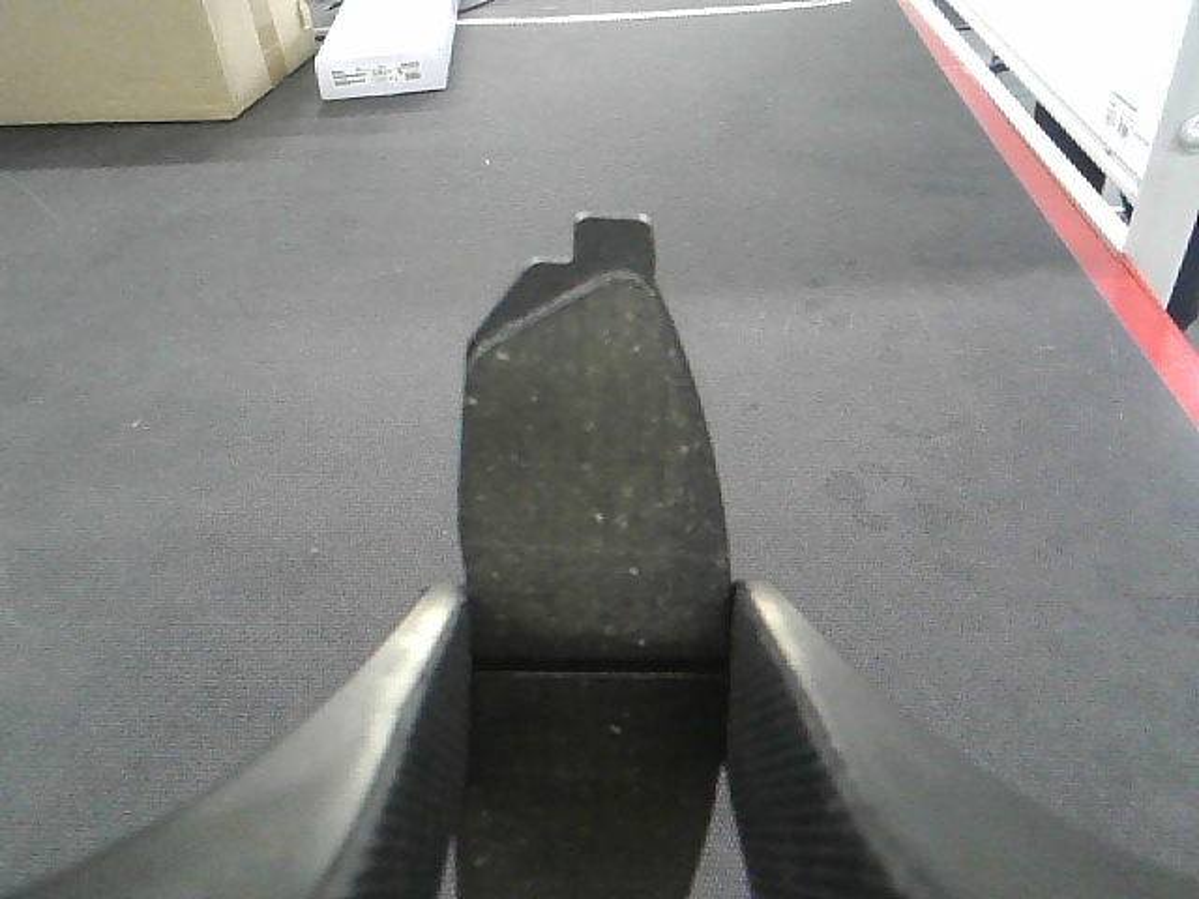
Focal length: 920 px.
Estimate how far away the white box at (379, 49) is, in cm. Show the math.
Actual size ≈ 14.3 cm
Edge pixels: (321, 49), (450, 49)
Size in pixels = 450 - 321 = 129 px
Distance from the camera = focal length · actual size / size in pixels = 920 · 14.3 / 129 = 102.0 cm
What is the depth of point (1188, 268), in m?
0.632
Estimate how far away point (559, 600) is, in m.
0.120
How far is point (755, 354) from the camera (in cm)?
58.2
